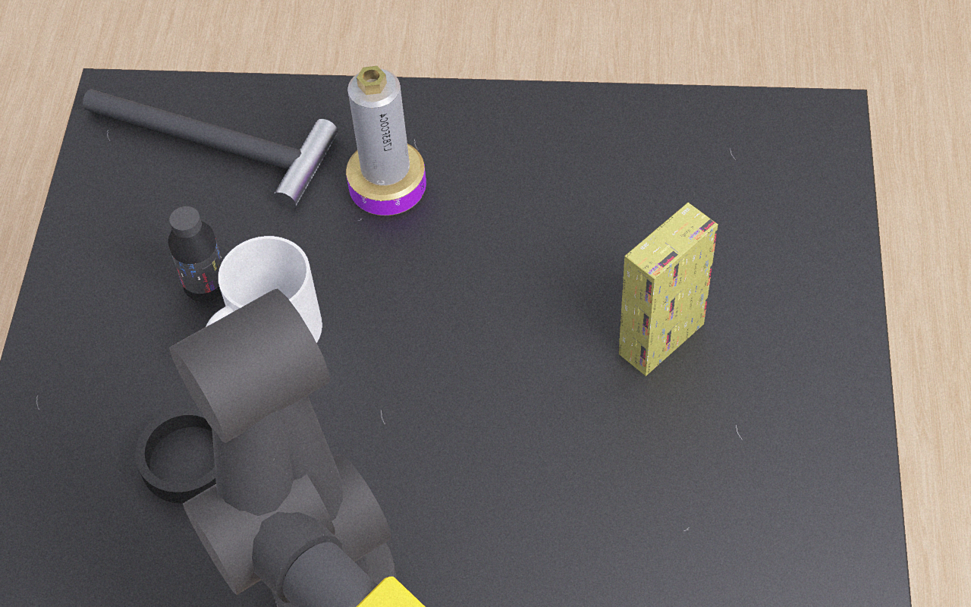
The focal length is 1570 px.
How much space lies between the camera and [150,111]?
177.1cm

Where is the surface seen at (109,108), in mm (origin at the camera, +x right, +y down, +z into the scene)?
(-426, -221, 1782)

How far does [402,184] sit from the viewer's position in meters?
1.687

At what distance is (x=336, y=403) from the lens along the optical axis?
157.8 cm

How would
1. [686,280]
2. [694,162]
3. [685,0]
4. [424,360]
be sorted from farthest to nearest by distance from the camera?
[685,0] → [694,162] → [424,360] → [686,280]

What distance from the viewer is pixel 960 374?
2.545 m

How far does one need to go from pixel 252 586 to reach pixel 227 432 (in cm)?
31.5

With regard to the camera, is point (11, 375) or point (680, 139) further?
point (680, 139)

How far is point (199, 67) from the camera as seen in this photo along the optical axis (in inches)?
117.48

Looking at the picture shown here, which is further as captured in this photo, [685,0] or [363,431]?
[685,0]

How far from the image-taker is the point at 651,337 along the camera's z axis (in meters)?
1.526

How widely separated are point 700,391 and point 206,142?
61.9cm

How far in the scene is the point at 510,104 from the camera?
5.876 ft

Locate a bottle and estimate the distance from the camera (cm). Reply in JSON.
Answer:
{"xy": [195, 254], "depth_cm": 158.7}

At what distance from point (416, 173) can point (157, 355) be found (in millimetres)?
336

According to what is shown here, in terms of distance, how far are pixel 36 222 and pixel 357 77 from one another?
1.388 meters

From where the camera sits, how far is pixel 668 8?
302.4 centimetres

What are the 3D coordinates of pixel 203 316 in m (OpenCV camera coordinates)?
(-0.295, 0.013, 1.644)

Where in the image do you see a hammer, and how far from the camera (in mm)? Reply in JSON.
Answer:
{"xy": [227, 140], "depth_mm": 1746}
